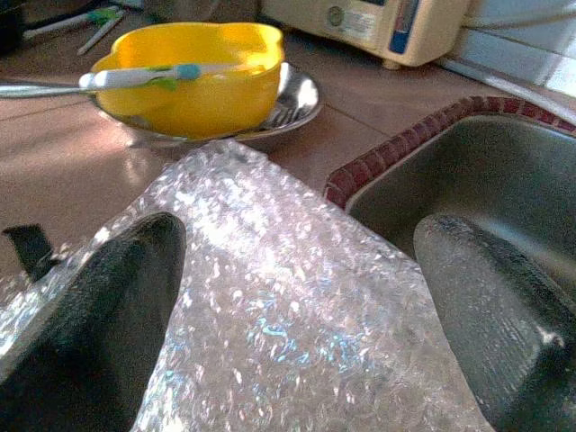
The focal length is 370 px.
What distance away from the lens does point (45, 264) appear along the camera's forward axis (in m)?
0.165

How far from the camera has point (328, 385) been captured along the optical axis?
0.336ft

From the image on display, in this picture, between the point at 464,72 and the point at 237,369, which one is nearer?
the point at 237,369

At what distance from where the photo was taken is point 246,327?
0.118 meters

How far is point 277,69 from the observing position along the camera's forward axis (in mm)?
229

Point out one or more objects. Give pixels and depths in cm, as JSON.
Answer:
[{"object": "bubble wrap", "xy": [288, 296], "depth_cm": 12.6}, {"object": "cup", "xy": [193, 81], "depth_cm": 19.3}]

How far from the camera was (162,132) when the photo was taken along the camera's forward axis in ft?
0.699

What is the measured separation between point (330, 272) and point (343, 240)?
0.63 inches

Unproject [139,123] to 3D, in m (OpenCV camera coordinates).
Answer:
(-0.083, -0.050, 0.206)

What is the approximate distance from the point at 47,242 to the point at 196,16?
12.40 inches

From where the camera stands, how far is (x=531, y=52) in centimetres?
40.0

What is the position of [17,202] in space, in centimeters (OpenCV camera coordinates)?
(-14.6, -0.5, 19.7)

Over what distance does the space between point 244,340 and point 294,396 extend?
0.077 ft

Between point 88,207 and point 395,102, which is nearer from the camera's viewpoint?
point 88,207

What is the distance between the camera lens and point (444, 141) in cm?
33.8

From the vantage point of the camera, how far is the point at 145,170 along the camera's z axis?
229 millimetres

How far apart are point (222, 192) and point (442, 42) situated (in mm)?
326

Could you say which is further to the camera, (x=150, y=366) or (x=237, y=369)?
(x=237, y=369)
